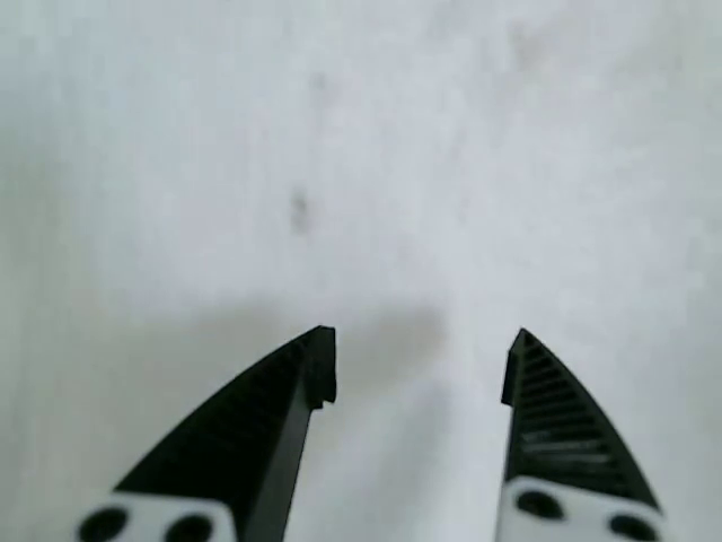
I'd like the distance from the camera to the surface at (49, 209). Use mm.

Looks like 161 millimeters.

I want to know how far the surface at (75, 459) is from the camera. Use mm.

Roughly 145 millimeters.

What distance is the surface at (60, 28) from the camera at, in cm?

17.4 centimeters.

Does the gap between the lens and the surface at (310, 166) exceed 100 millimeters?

Yes.

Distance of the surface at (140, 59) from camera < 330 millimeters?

Yes.

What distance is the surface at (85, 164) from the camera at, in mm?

Looks like 163 millimeters.

